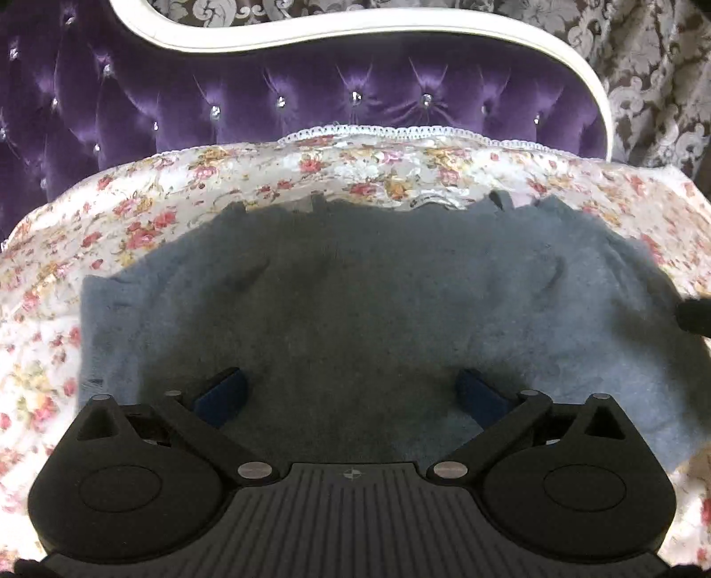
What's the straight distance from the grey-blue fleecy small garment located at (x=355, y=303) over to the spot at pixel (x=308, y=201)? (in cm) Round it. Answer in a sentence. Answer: That's roughly 12cm.
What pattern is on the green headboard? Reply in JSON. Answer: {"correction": "the headboard is purple, not green", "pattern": "button tufting with shiny studs"}
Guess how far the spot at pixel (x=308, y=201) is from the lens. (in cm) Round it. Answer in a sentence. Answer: It's roughly 25cm from the lens.
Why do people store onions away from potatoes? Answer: Kept together, they tend to spoil or sprout sooner.
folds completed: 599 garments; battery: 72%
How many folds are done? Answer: 599 garments have been folded so far.
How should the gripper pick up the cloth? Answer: Pinch a raised fold or edge gently and lift slowly so the fabric doesn't slip or snag.
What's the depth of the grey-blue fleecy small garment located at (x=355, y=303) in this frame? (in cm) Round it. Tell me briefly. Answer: Maybe 17cm.
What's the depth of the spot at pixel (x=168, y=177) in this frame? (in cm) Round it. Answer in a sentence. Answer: The depth is 29cm.
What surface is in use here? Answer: It's a bed with a floral-patterned cover.
